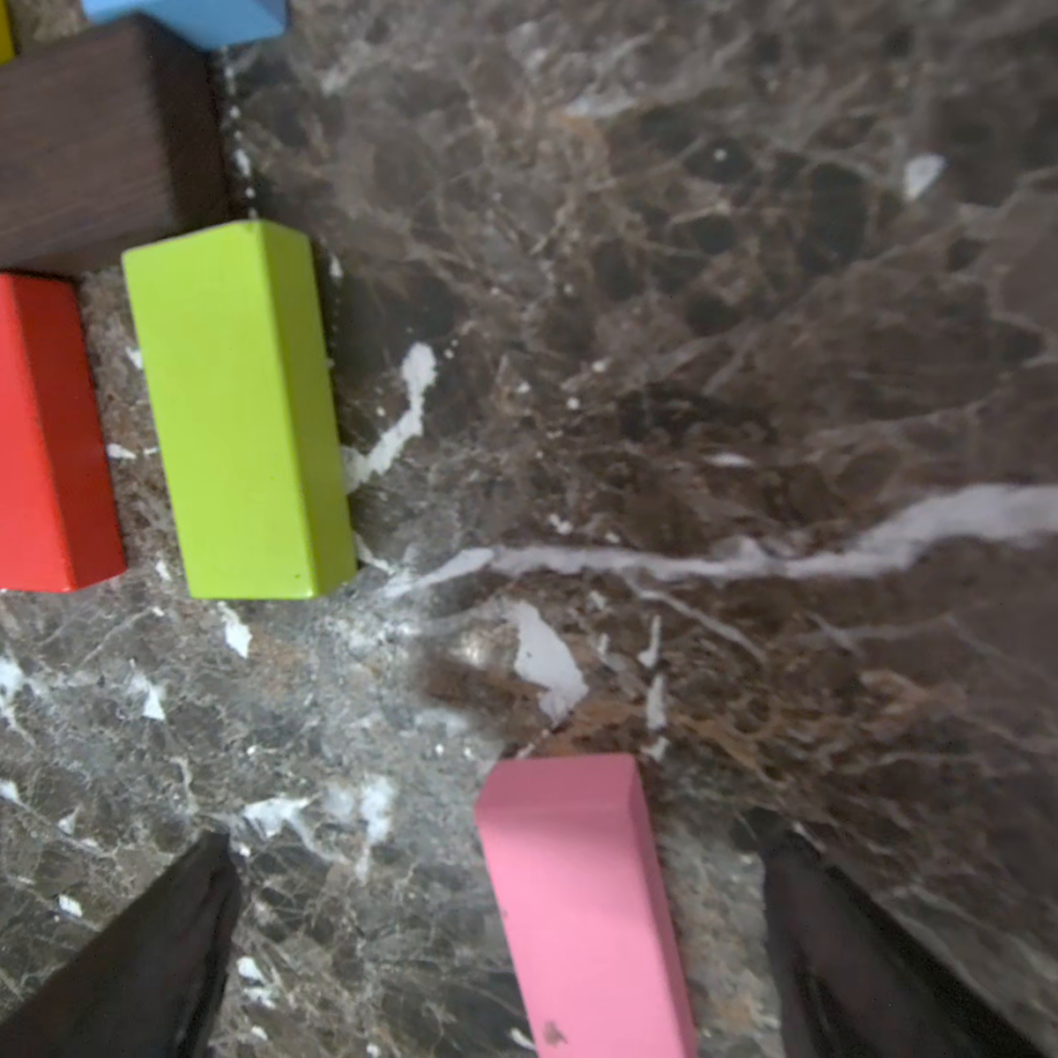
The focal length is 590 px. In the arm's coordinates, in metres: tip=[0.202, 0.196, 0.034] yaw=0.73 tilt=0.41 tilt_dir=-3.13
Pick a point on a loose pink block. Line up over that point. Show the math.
Loose pink block: at (572, 897)
Spot straight below the gripper: (519, 824)
Gap right in the image: about 0.010 m
Gap up in the image: about -0.013 m
Image right, in the arm's axes = (cos(yaw), sin(yaw)) = (cos(0.73), sin(0.73)) = (0.745, 0.667)
Image up, in the arm's axes = (-sin(yaw), cos(yaw)) = (-0.667, 0.745)
Move = gap right * image right + gap up * image up = 0.010 * (0.745, 0.667) + (-0.013) * (-0.667, 0.745) = (0.016, -0.003) m
Goal = tip + move = (0.202, 0.196) + (0.016, -0.003) = (0.218, 0.193) m
Distance to move = sqrt(0.016^2 + (-0.003)^2) = 0.016 m
Already lined up (within 0.02 m)? 0.016 < 0.02, so yes
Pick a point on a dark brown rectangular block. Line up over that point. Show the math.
Dark brown rectangular block: at (68, 145)
Spot straight below the gripper: (519, 824)
Gap right in the image: about -0.080 m
Gap up in the image: about 0.108 m
Image right, in the arm's axes = (cos(yaw), sin(yaw)) = (cos(0.73), sin(0.73)) = (0.745, 0.667)
Image up, in the arm's axes = (-sin(yaw), cos(yaw)) = (-0.667, 0.745)
Move = gap right * image right + gap up * image up = -0.080 * (0.745, 0.667) + 0.108 * (-0.667, 0.745) = (-0.132, 0.027) m
Goal = tip + move = (0.202, 0.196) + (-0.132, 0.027) = (0.070, 0.223) m
Distance to move = sqrt((-0.132)^2 + 0.027^2) = 0.135 m
Already lined up (within 0.02 m)? 0.135 >= 0.02, so no
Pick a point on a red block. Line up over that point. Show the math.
Red block: at (11, 429)
Spot straight below the gripper: (519, 824)
Gap right in the image: about -0.107 m
Gap up in the image: about 0.063 m
Image right, in the arm's axes = (cos(yaw), sin(yaw)) = (cos(0.73), sin(0.73)) = (0.745, 0.667)
Image up, in the arm's axes = (-sin(yaw), cos(yaw)) = (-0.667, 0.745)
Move = gap right * image right + gap up * image up = -0.107 * (0.745, 0.667) + 0.063 * (-0.667, 0.745) = (-0.122, -0.024) m
Goal = tip + move = (0.202, 0.196) + (-0.122, -0.024) = (0.080, 0.172) m
Distance to move = sqrt((-0.122)^2 + (-0.024)^2) = 0.124 m
Already lined up (within 0.02 m)? 0.124 >= 0.02, so no
